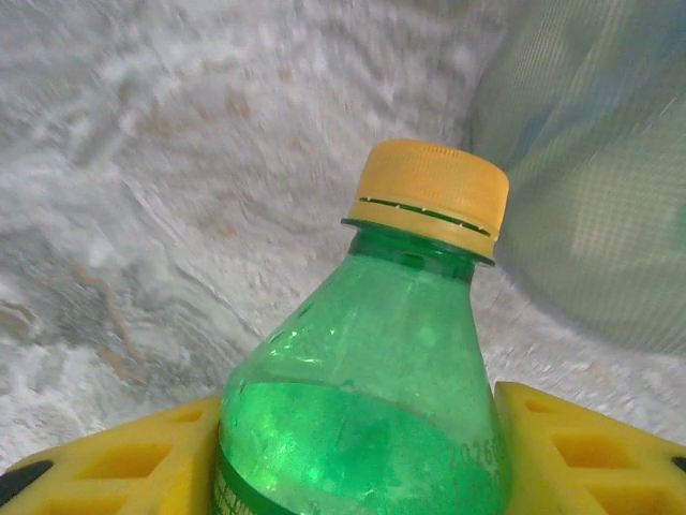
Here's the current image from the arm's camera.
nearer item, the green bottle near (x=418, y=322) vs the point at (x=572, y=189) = green bottle near (x=418, y=322)
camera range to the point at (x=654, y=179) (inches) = 4
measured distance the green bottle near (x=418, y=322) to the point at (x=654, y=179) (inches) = 3
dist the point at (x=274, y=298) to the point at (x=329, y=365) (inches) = 6
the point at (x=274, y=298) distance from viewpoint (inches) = 9
